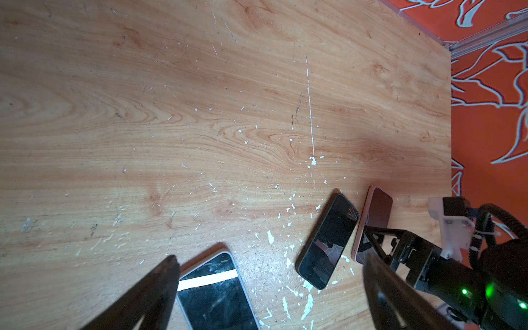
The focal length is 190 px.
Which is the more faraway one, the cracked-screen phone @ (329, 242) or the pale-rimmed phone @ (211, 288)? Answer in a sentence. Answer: Between the pale-rimmed phone @ (211, 288) and the cracked-screen phone @ (329, 242), the one that lies farther from the camera is the cracked-screen phone.
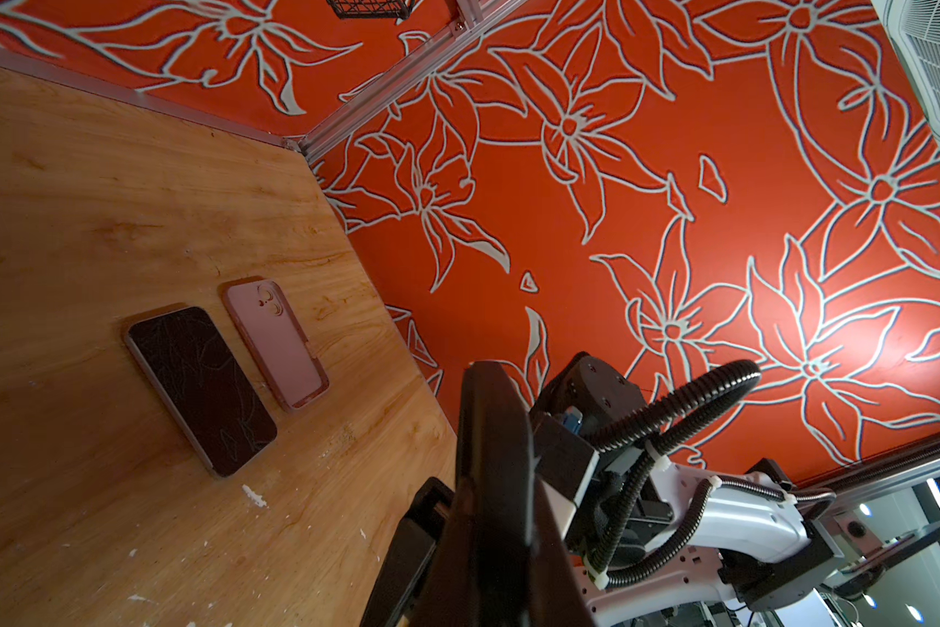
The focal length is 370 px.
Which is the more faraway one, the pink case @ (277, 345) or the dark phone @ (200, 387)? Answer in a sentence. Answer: Between the dark phone @ (200, 387) and the pink case @ (277, 345), the one that lies farther from the camera is the pink case.
